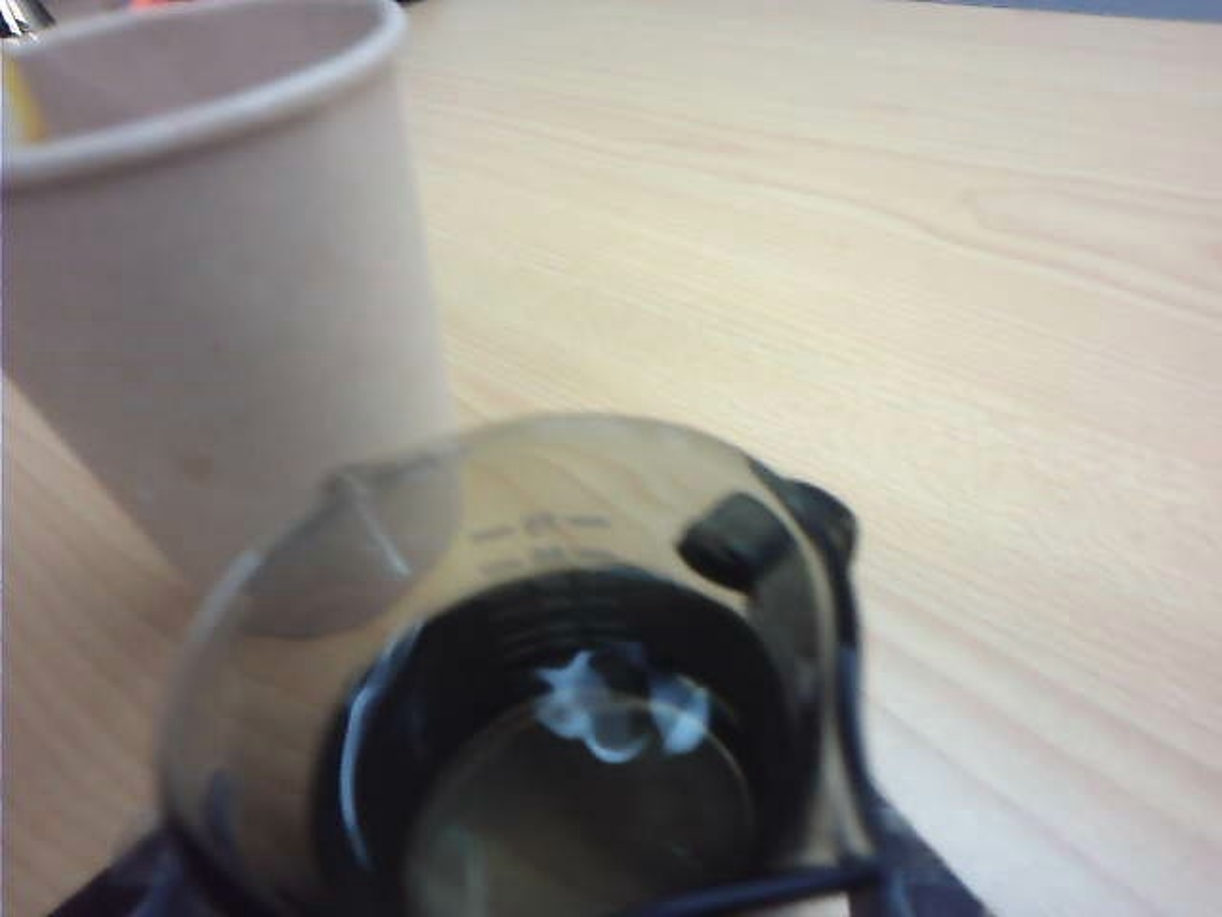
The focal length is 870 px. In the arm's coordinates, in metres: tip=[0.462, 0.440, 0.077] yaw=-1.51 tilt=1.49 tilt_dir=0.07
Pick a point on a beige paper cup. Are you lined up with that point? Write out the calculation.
Beige paper cup: at (212, 289)
Spot straight below the gripper: (572, 913)
Error right in the image ≈ -0.038 m
Error up in the image ≈ 0.042 m
Image right, in the arm's axes = (cos(yaw), sin(yaw)) = (cos(-1.51), sin(-1.51)) = (0.061, -0.998)
Image up, in the arm's axes = (-sin(yaw), cos(yaw)) = (0.998, 0.061)
Move = error right × image right + error up × image up = -0.038 × (0.061, -0.998) + 0.042 × (0.998, 0.061) = (0.040, 0.040) m
Target = tip + move = (0.462, 0.440) + (0.040, 0.040) = (0.502, 0.480) m
Length of the move = √(0.040² + 0.040²) = 0.057 m
Lined up (within 0.02 m)? 0.057 ≥ 0.02, so no
